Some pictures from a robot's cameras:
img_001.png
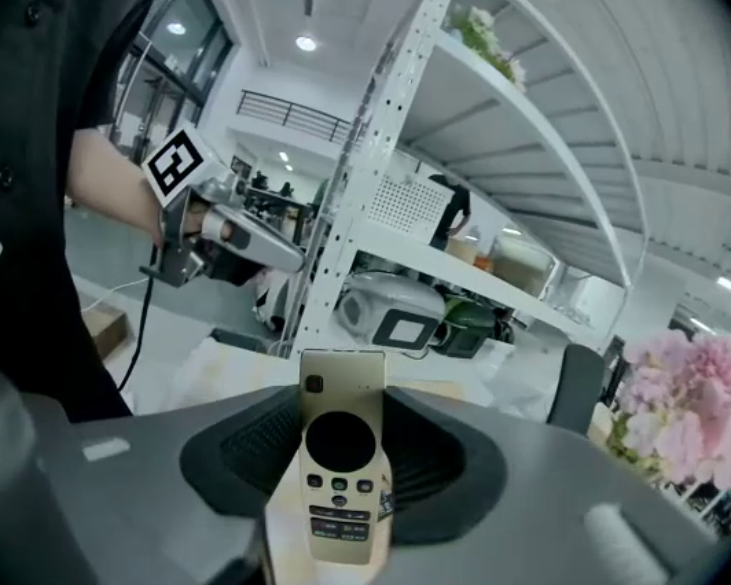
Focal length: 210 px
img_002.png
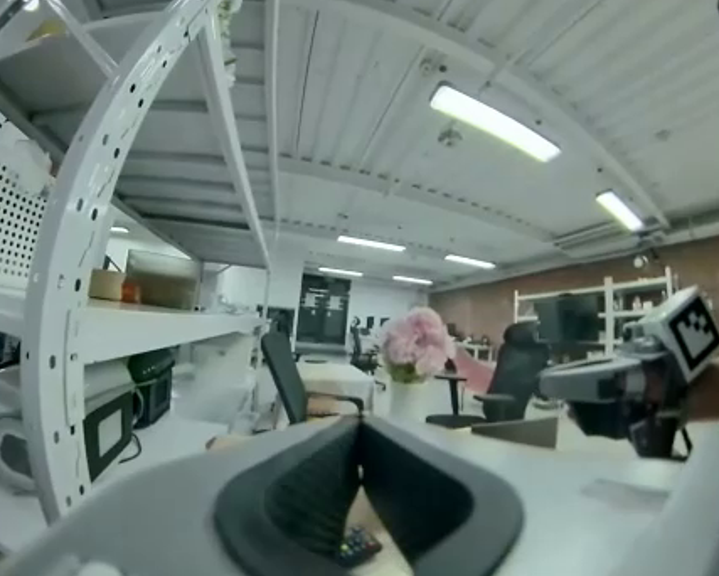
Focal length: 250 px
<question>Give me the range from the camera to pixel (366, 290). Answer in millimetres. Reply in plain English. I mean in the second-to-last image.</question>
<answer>692mm.</answer>
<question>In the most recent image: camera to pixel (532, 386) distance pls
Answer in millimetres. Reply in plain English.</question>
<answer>I'd say 1222mm.</answer>
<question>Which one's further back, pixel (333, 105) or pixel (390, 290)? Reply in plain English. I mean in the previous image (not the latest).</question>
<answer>Pixel (333, 105) is farther.</answer>
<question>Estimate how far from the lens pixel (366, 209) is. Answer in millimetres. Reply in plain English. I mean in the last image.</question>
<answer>That's 3952mm.</answer>
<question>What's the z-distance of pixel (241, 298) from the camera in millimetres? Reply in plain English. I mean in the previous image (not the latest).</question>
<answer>Looks like 1269mm.</answer>
